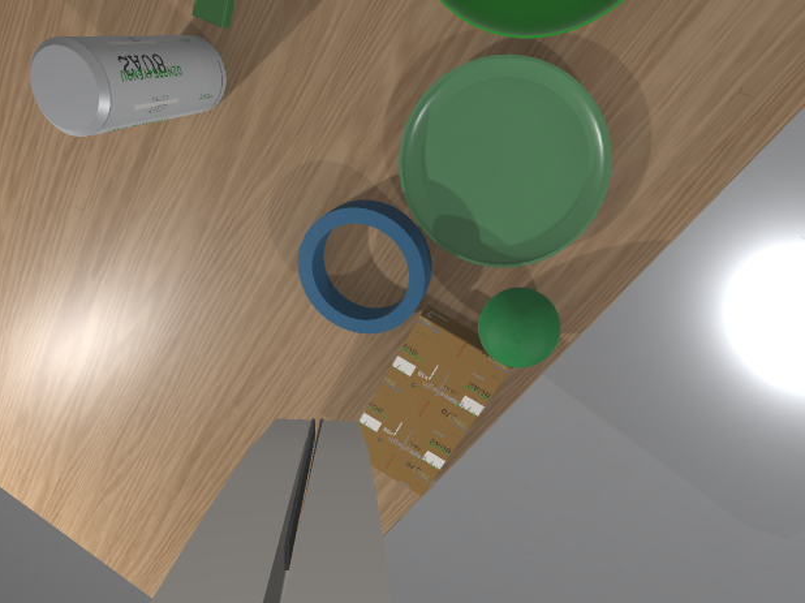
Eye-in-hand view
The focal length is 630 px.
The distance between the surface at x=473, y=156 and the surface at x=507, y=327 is 11.9 cm.
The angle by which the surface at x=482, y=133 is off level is 0°.
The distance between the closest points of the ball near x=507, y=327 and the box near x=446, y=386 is 0.7 cm.
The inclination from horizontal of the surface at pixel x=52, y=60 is 0°.
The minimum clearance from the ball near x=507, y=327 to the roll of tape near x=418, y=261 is 4.4 cm.
